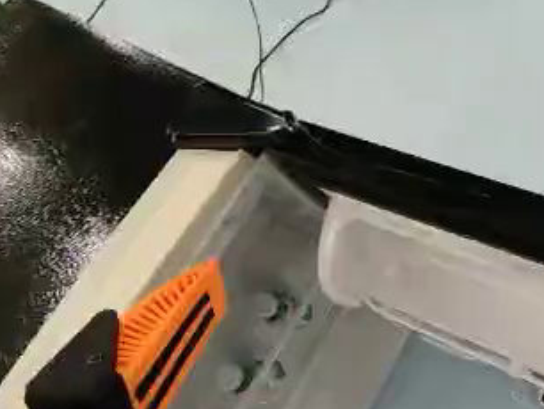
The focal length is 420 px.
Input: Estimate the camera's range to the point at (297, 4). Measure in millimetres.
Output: 1522
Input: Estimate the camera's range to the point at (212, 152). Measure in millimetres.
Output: 320
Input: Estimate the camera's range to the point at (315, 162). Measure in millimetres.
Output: 280
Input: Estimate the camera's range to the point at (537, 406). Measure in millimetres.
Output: 771
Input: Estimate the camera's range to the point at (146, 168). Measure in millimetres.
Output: 345
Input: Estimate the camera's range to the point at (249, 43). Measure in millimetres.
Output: 1560
